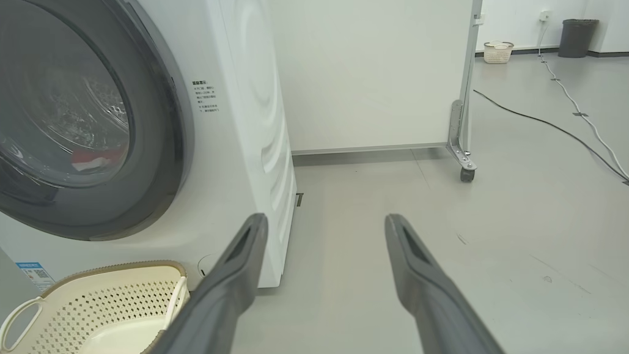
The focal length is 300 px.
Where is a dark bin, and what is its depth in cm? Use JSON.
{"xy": [579, 28], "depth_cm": 218.8}
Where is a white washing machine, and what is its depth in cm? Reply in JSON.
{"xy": [106, 129], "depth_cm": 52.8}
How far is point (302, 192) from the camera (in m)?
1.050
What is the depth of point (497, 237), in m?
0.772
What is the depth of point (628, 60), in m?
2.180
